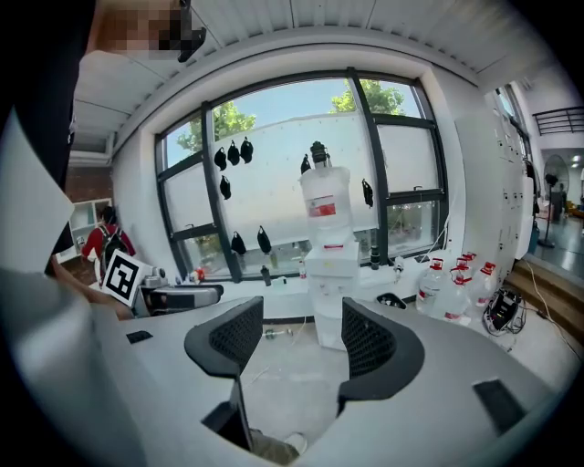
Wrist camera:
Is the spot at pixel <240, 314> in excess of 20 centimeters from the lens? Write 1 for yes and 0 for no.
0
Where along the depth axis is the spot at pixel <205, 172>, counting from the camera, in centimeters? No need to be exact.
126 centimeters
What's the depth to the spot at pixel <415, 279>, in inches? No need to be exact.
42 inches
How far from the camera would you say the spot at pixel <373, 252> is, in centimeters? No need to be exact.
127 centimeters
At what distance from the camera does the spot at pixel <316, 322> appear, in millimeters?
898 millimeters
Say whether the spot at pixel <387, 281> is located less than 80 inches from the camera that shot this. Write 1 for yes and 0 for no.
1
